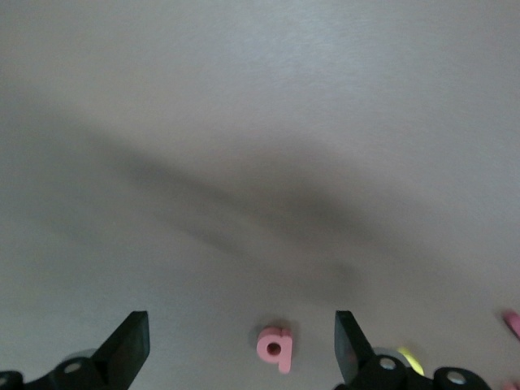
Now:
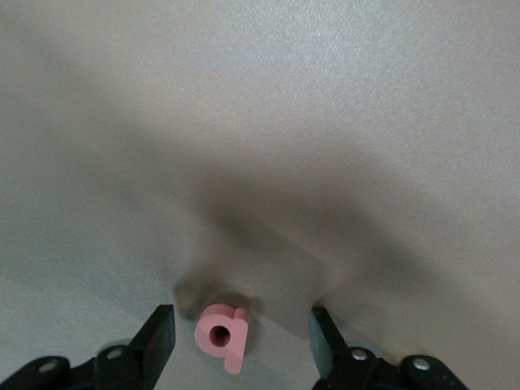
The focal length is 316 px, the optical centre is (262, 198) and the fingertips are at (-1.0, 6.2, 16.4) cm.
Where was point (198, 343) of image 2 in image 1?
[260, 355]
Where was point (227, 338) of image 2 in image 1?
[278, 350]
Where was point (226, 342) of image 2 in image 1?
[278, 353]
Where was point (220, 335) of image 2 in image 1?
[274, 349]
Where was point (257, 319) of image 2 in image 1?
[297, 334]
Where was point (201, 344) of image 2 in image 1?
[262, 356]
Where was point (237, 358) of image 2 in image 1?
[287, 362]
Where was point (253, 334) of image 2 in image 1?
[295, 344]
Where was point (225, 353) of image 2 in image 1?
[278, 359]
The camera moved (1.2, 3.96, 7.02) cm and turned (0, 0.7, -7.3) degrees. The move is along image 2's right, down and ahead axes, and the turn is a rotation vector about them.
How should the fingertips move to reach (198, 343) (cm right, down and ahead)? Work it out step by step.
Match in image 1: (260, 355)
Lens distortion: small
Corrected for the turn = (260, 355) rotated by (0, -0.7, 7.3) degrees = (236, 353)
Parallax in x = 236 − 198 = 38 px
Pixels from centre = 236 − 262 = -26 px
Depth = (focal length × move right − pixels from centre × move ahead) ÷ parallax = (316 × 1.2 − (-26) × 7.02) ÷ 38 = (379.2 − (-182.52)) ÷ 38 = 561.72 ÷ 38 = 14.8 cm
Right of the camera = (x − centre x) × depth ÷ focal length = (198 − 262) × 14.8 ÷ 316 = -3.0 cm
Down from the camera = (y − centre y) × depth ÷ focal length = (343 − 198) × 14.8 ÷ 316 = 6.8 cm
Offset = (right, down, depth) − fingertips = (-3.0, 6.8, 14.8) − (-1.0, 6.2, 16.4) = (-2.0, 0.6, -1.6) cm
Between the fingers? yes
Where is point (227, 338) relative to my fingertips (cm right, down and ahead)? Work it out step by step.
Match in image 1: (278, 350)
Lens distortion: small
Corrected for the turn = (278, 350) rotated by (0, -0.7, 7.3) degrees = (255, 351)
Parallax in x = 255 − 227 = 28 px
Pixels from centre = 255 − 262 = -7 px
Depth = (focal length × move right − pixels from centre × move ahead) ÷ parallax = (316 × 1.2 − (-7) × 7.02) ÷ 28 = (379.2 − (-49.14)) ÷ 28 = 428.34 ÷ 28 = 15.3 cm
Right of the camera = (x − centre x) × depth ÷ focal length = (227 − 262) × 15.3 ÷ 316 = -1.7 cm
Down from the camera = (y − centre y) × depth ÷ focal length = (338 − 198) × 15.3 ÷ 316 = 6.8 cm
Offset = (right, down, depth) − fingertips = (-1.7, 6.8, 15.3) − (-1.0, 6.2, 16.4) = (-0.7, 0.6, -1.1) cm
Between the fingers? yes
